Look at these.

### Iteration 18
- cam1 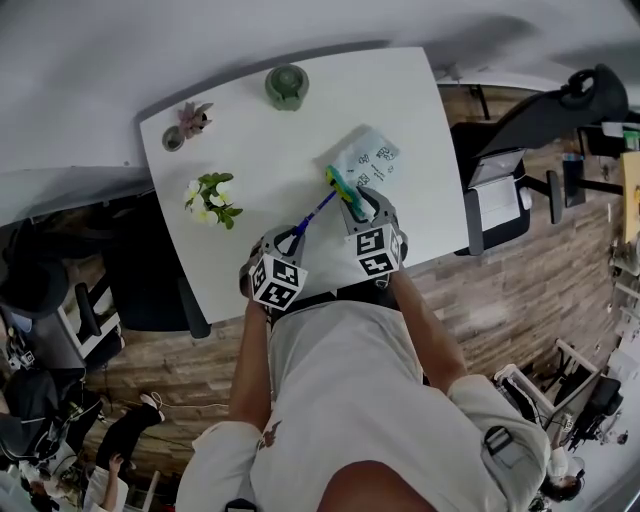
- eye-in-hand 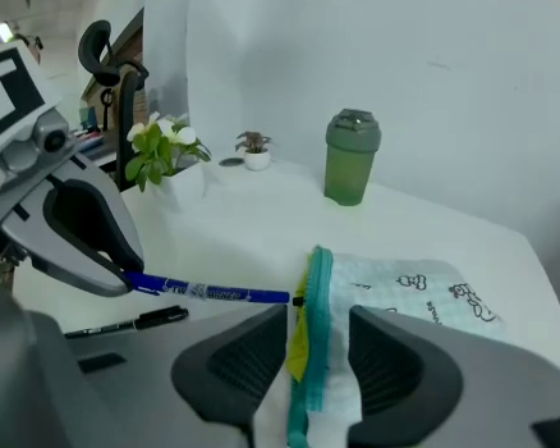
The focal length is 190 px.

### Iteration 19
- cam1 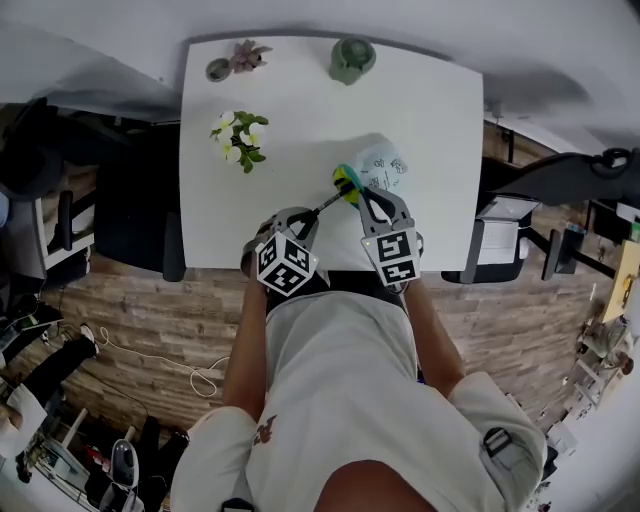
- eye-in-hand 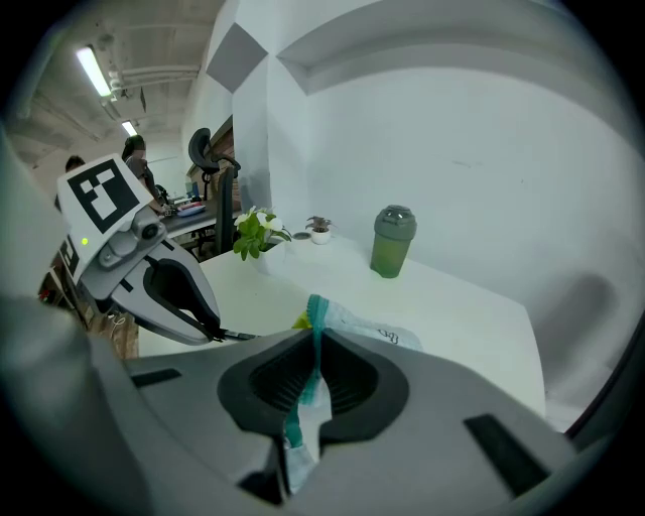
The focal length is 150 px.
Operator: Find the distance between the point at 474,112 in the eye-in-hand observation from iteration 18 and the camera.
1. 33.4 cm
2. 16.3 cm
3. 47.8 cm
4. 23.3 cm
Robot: 4
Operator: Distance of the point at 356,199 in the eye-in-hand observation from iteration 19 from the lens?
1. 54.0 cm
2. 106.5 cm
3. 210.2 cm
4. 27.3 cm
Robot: 1
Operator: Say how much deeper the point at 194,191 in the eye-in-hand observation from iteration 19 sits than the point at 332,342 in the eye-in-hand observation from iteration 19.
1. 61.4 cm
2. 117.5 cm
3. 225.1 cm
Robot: 3
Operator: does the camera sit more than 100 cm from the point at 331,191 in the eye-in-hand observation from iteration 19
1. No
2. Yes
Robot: 1
